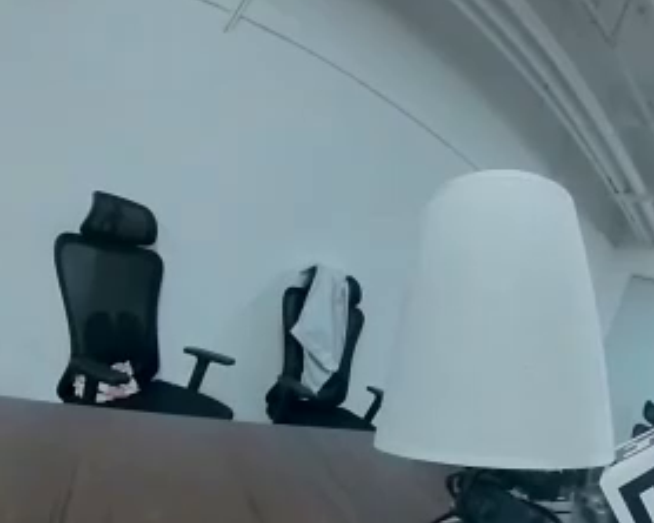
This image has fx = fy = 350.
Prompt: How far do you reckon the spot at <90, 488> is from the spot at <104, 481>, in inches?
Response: 0.9 in

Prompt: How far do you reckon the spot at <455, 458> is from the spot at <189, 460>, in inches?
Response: 17.8 in

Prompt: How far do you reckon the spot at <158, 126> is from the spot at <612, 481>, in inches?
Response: 76.6 in

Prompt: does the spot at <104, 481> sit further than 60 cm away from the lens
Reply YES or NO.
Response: NO

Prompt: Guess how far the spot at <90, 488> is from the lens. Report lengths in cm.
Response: 33.5 cm

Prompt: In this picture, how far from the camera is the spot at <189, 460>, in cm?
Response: 45.4 cm

